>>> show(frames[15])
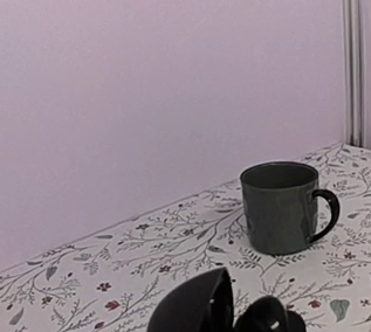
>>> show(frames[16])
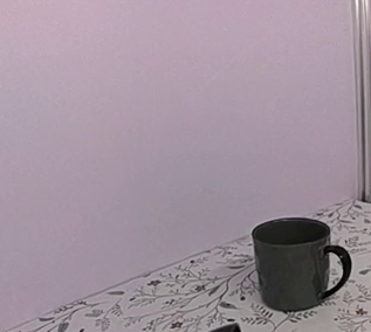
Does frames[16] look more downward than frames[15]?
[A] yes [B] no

[B]

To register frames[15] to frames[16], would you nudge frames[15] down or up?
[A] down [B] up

[A]

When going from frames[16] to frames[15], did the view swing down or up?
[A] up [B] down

[B]

